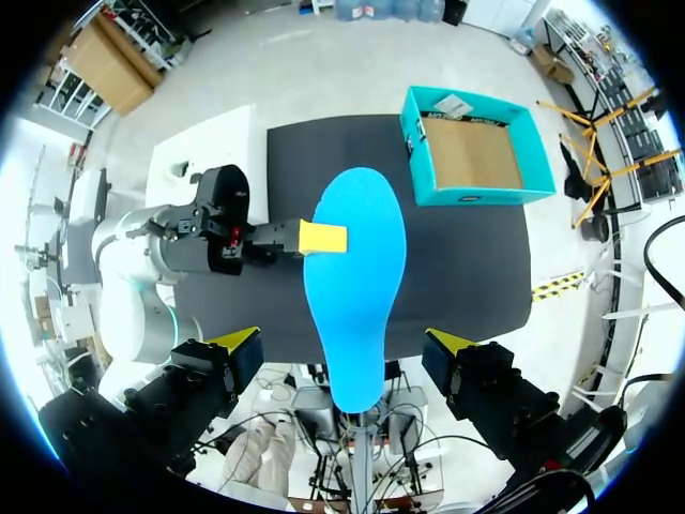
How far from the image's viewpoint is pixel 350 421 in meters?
1.057

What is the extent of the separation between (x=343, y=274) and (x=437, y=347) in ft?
0.353

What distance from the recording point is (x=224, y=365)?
0.234 ft

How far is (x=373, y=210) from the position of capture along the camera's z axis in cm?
18.7

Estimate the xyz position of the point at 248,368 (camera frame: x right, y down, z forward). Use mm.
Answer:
(-45, 55, 91)

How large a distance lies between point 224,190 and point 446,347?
0.217 metres

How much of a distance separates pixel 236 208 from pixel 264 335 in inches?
19.75

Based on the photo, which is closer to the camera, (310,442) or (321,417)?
(310,442)

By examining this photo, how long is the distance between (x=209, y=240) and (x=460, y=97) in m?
0.652

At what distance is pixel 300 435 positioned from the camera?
40.02 inches

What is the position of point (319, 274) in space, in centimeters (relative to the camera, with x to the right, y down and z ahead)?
(-2.0, 1.8, 18.4)

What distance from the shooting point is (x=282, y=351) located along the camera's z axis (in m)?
0.594

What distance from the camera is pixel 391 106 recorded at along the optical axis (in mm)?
1361

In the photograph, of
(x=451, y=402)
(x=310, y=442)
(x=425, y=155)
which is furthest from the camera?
(x=310, y=442)

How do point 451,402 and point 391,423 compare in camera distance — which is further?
point 391,423

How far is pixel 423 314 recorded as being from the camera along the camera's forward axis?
57.0 cm

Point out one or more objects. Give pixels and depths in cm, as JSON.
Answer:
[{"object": "shoebox", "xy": [427, 161], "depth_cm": 43.2}, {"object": "insole", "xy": [356, 289], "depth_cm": 18.6}]

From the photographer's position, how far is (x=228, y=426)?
1382mm
